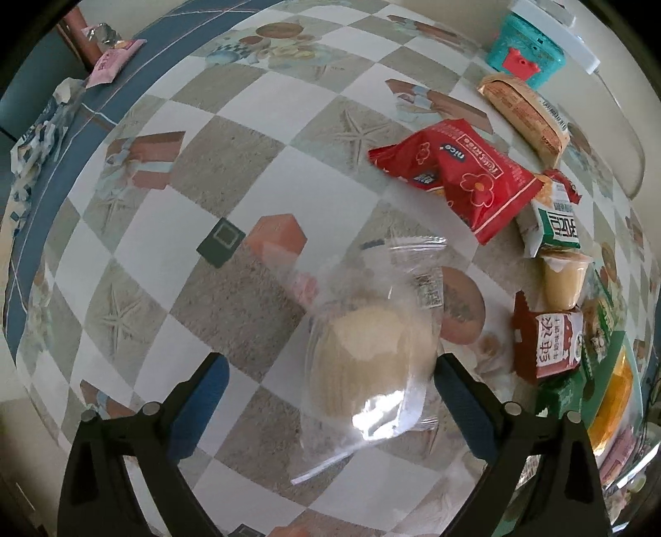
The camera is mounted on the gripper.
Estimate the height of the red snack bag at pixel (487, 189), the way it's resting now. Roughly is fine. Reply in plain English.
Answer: I'd say 4 centimetres.
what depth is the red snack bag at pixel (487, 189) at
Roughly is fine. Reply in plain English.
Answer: Looks like 9 centimetres.
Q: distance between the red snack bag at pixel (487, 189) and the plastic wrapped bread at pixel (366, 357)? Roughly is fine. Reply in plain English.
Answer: It comes to 9 centimetres.
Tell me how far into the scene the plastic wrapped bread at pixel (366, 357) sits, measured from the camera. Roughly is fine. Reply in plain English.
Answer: 10 centimetres or so.
